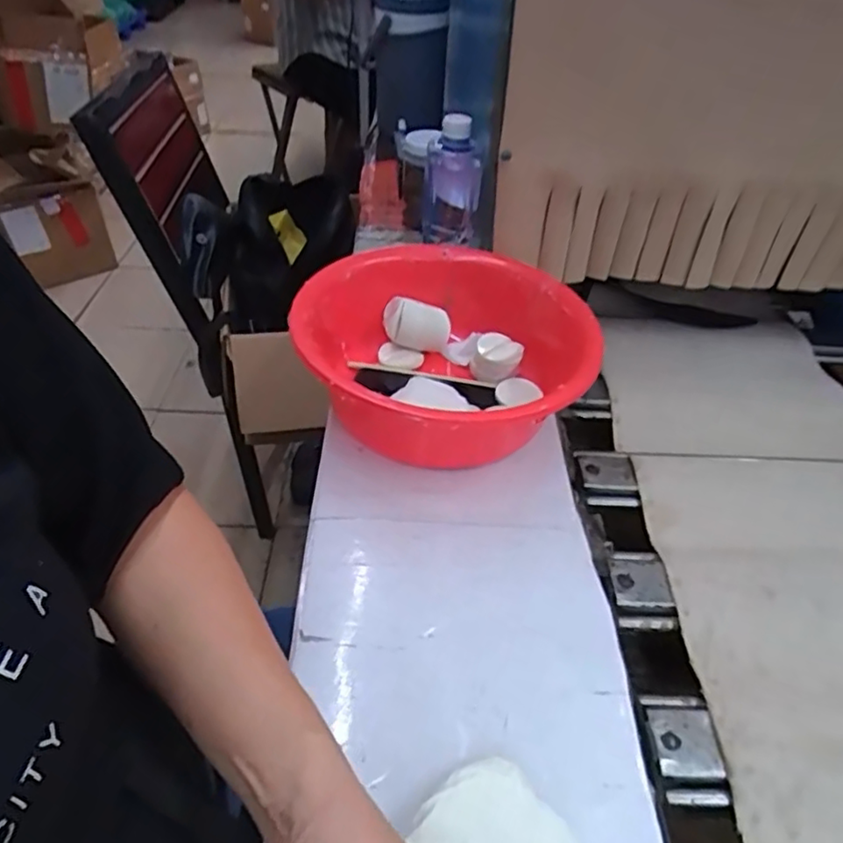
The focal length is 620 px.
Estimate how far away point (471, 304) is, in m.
0.563
